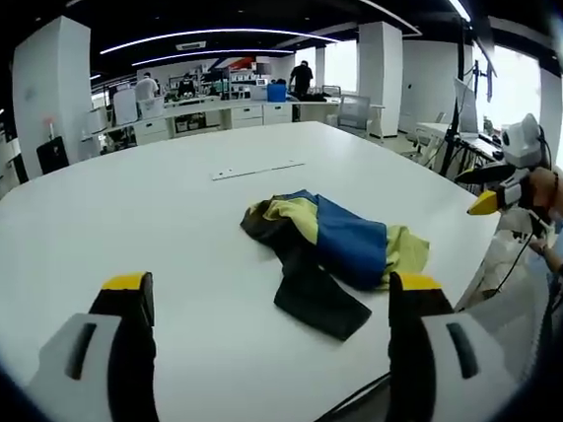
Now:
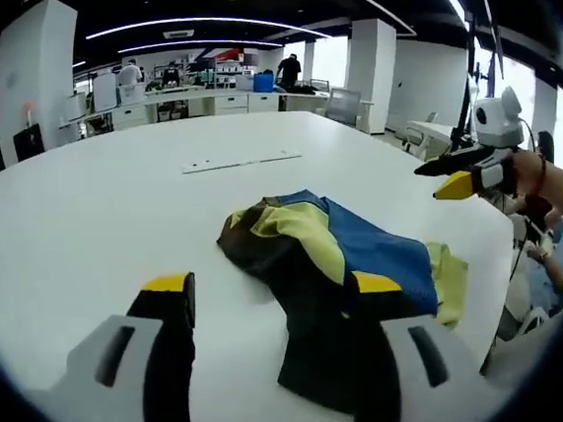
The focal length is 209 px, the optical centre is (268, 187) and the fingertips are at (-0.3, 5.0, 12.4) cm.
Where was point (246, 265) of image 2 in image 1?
[258, 236]
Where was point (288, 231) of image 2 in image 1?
[285, 214]
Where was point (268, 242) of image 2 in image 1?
[273, 221]
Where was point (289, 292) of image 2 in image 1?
[284, 250]
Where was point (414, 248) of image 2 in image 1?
[377, 228]
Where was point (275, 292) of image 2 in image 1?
[276, 251]
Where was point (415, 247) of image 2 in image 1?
[378, 227]
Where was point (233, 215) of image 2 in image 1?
[251, 207]
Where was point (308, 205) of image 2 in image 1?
[303, 199]
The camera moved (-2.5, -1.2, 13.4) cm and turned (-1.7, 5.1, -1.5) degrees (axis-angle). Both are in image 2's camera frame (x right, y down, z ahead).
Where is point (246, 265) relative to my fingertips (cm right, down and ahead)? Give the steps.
In image 1: (258, 236)
Lens distortion: too large to triangulate
Depth ≈ 21.5 cm
Right of the camera ≈ -2.4 cm
Down from the camera ≈ 8.5 cm
From the fingertips = (right, down, depth) - fingertips = (-2.4, 8.5, 21.5) - (-0.3, 5.0, 12.4) = (-2.1, 3.5, 9.1) cm
Between the fingers? no
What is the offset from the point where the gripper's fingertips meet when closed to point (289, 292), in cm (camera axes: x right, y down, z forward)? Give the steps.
In image 1: (284, 250)
Lens distortion: too large to triangulate
Depth ≈ 19.0 cm
Right of the camera ≈ 2.1 cm
Down from the camera ≈ 10.5 cm
From the fingertips = (right, down, depth) - fingertips = (2.1, 10.5, 19.0) - (-0.3, 5.0, 12.4) = (2.4, 5.5, 6.6) cm
Between the fingers? no
